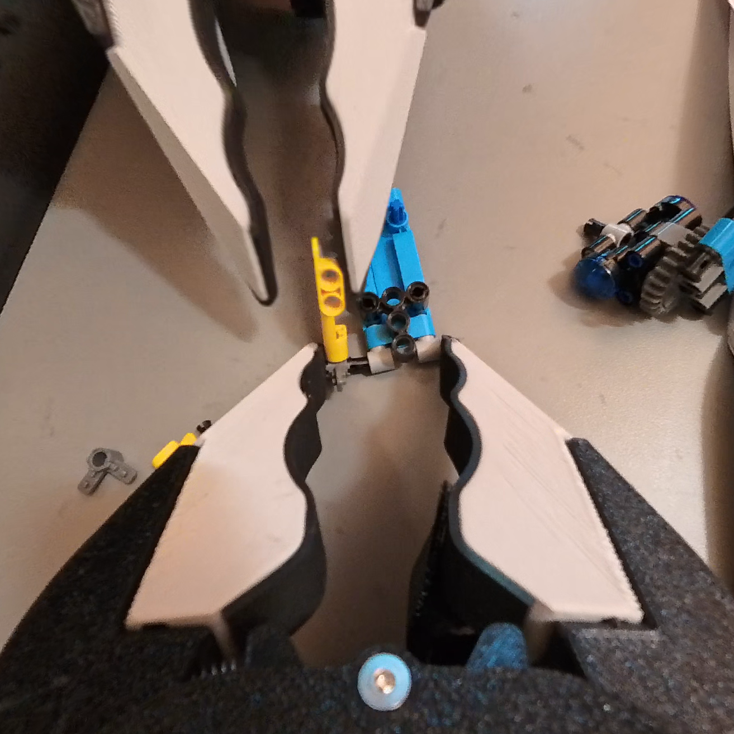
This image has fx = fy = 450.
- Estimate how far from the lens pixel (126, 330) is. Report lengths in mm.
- about 169 mm
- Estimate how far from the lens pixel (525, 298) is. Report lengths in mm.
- about 157 mm
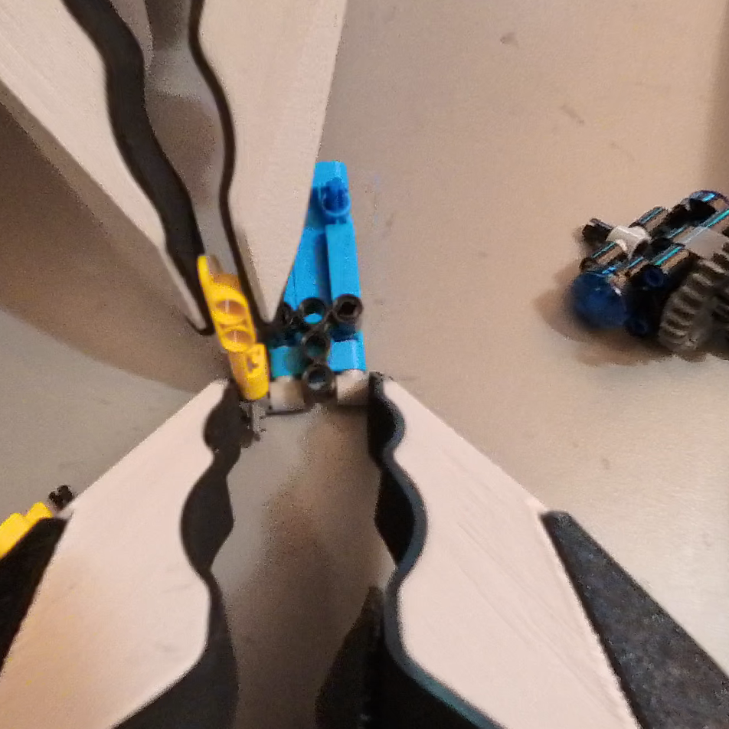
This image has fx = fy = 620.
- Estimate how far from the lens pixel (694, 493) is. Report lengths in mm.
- about 150 mm
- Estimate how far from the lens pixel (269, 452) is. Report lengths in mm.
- about 148 mm
